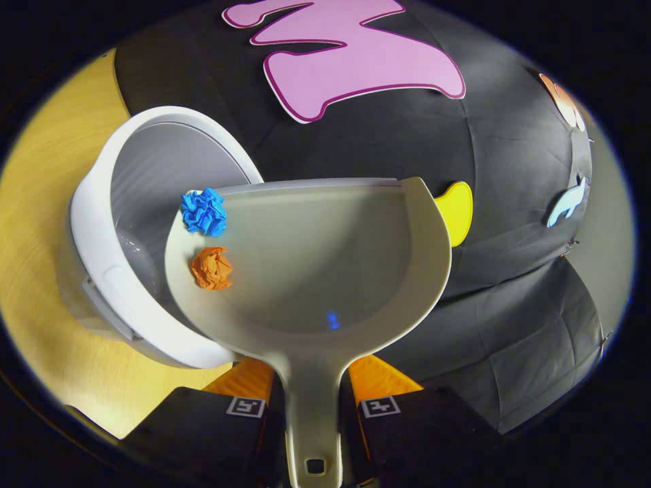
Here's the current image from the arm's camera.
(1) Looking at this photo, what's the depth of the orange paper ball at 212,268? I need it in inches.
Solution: 5.3 in, roughly.
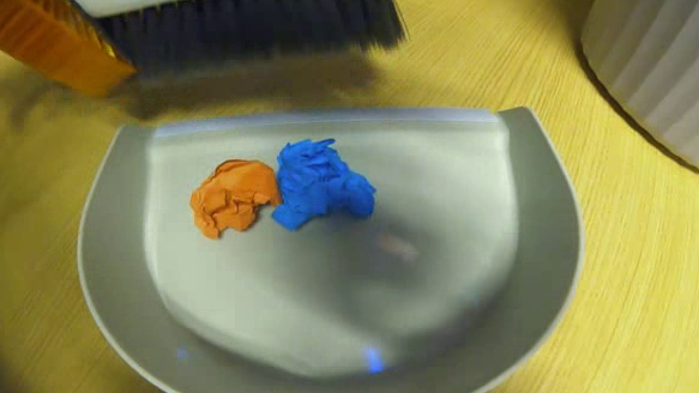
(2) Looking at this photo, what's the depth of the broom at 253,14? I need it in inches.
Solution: 5.3 in, roughly.
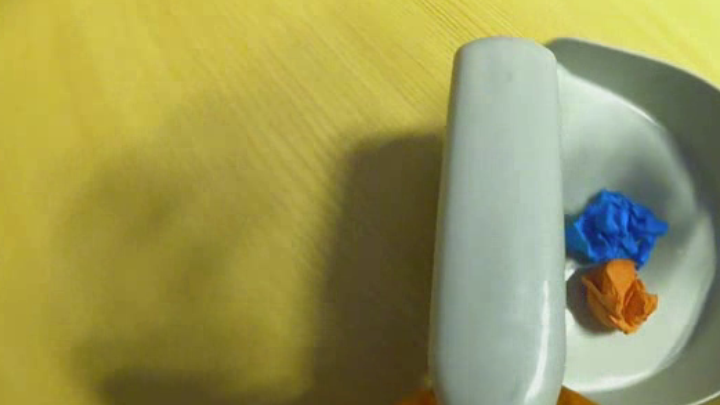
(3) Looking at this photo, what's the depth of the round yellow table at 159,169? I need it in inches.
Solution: 9.0 in, roughly.
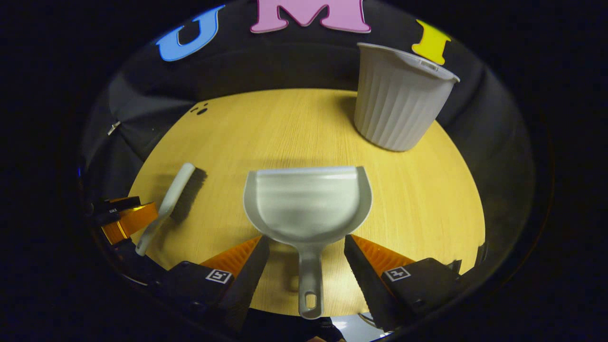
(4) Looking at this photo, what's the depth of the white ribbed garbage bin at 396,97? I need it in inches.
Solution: 7.1 in, roughly.
